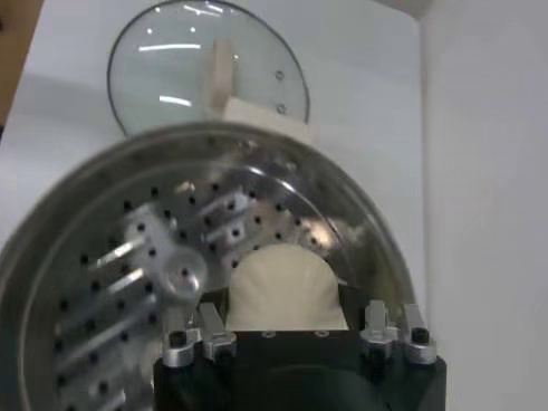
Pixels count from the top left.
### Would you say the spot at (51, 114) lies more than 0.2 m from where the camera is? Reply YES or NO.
YES

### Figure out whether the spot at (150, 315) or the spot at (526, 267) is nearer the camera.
spot at (150, 315)

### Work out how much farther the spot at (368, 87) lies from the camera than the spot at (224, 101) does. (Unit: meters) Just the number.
0.14

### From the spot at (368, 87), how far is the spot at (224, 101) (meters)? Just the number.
0.27

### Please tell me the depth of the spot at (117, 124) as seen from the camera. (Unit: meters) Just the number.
0.48

